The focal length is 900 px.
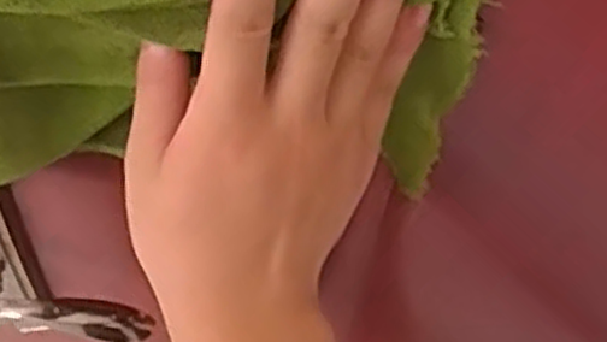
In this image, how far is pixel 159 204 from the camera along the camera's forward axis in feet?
1.03

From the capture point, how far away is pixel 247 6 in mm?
275

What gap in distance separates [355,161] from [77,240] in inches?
9.76

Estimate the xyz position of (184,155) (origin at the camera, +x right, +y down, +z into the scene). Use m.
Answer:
(-0.040, -0.005, 0.301)

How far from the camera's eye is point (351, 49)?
29.8 centimetres

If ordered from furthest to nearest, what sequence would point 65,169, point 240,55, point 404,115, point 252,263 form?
1. point 65,169
2. point 404,115
3. point 252,263
4. point 240,55

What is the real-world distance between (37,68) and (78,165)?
0.503 feet

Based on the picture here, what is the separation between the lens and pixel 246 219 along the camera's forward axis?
310 mm

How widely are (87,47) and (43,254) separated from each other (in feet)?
0.74

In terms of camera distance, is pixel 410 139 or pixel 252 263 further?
pixel 410 139

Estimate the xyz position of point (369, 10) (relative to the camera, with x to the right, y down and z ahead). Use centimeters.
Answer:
(2.1, -5.2, 29.0)

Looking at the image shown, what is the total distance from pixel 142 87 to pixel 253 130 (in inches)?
1.85

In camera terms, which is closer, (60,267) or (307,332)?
(307,332)

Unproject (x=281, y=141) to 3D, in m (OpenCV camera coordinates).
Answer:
(-0.007, -0.010, 0.301)

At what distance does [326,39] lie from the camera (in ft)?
0.94

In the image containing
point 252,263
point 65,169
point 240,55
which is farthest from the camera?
point 65,169

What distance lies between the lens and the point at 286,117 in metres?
0.30

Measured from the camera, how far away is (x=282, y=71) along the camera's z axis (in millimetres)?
291

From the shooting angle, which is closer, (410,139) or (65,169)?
(410,139)

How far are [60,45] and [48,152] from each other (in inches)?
3.12

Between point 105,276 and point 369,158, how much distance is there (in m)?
0.26

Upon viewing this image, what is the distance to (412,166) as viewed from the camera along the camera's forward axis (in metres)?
0.36

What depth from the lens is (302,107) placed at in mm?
299
